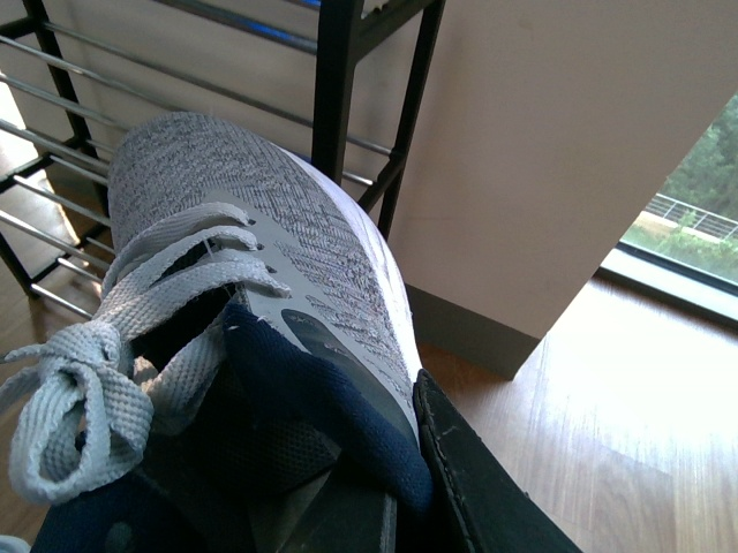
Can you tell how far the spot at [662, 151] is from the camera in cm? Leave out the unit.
40
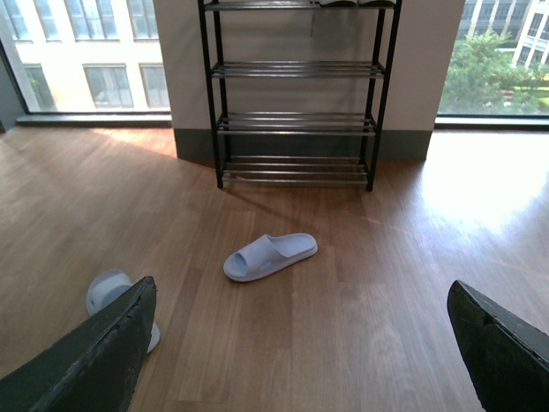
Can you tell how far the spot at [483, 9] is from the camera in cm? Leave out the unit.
138
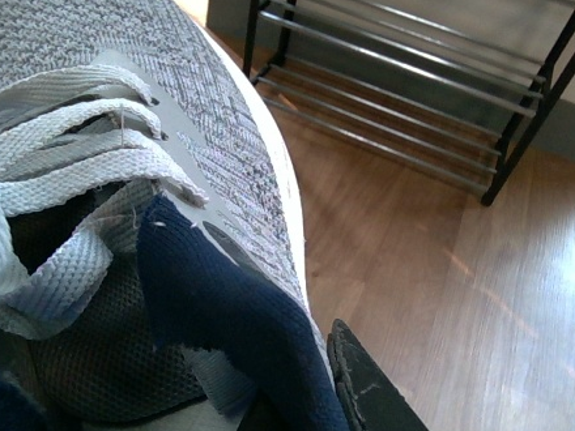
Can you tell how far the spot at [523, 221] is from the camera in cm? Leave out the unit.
90
